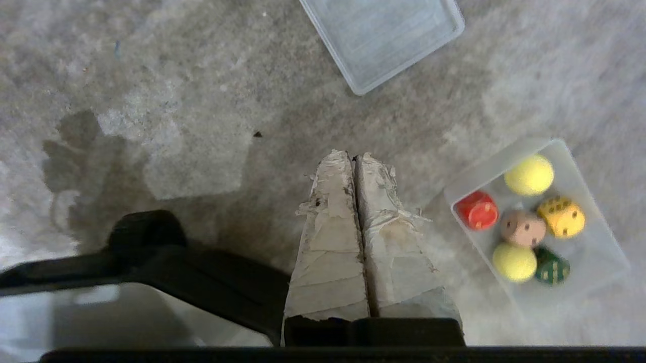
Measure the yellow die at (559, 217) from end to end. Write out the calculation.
Actual size ≈ 5.2 cm
Edge pixels: (548, 226), (576, 204)
Size in pixels = sqrt((576 - 548)^2 + (226 - 204)^2) = 36 px
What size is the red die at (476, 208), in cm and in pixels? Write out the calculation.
Actual size ≈ 5.8 cm
Edge pixels: (468, 195), (488, 227)
Size in pixels = sqrt((488 - 468)^2 + (227 - 195)^2) = 38 px
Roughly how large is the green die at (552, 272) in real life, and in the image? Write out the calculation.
Actual size ≈ 5.3 cm
Edge pixels: (552, 252), (552, 284)
Size in pixels = 284 - 252 = 32 px
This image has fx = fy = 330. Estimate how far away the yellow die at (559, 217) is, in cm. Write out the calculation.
Distance from the camera = focal length * actual size / size in pixels = 330 * 5.2 / 36 = 47.7 cm
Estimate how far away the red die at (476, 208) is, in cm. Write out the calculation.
Distance from the camera = focal length * actual size / size in pixels = 330 * 5.8 / 38 = 50.4 cm
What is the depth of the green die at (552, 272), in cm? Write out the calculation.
Distance from the camera = focal length * actual size / size in pixels = 330 * 5.3 / 32 = 54.7 cm
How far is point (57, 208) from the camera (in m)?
0.58
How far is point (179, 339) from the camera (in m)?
0.35
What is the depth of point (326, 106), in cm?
50.9
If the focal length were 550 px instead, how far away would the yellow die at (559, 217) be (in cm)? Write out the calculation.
Distance from the camera = focal length * actual size / size in pixels = 550 * 5.2 / 36 = 79.4 cm
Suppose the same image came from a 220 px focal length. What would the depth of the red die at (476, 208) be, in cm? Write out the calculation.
Distance from the camera = focal length * actual size / size in pixels = 220 * 5.8 / 38 = 33.6 cm
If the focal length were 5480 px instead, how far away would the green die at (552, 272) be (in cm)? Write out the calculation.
Distance from the camera = focal length * actual size / size in pixels = 5480 * 5.3 / 32 = 907.6 cm
